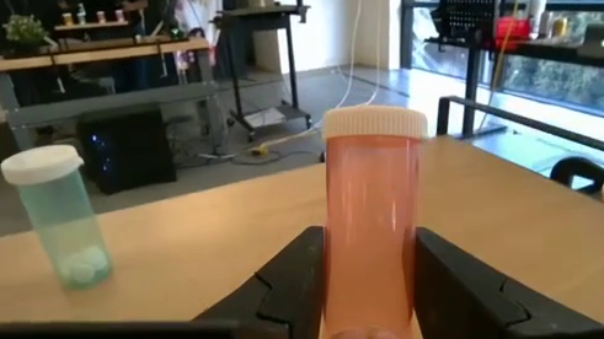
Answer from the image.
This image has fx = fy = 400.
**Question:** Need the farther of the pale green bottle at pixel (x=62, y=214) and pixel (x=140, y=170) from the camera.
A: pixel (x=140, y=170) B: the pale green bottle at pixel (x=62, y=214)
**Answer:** A

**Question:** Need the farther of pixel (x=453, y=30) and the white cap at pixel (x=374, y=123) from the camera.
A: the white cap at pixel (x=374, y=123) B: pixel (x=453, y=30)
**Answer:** B

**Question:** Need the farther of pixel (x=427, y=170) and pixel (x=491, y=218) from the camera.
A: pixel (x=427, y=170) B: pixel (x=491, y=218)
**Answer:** A

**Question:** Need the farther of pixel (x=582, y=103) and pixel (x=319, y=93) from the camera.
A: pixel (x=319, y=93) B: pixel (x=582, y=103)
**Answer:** A

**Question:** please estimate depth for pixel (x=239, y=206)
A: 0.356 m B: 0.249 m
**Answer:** B

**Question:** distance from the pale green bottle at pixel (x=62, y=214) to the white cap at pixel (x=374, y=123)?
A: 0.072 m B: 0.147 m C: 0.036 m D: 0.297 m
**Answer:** B

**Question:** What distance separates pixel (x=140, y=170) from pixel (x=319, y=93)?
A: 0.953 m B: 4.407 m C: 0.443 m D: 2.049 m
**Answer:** D

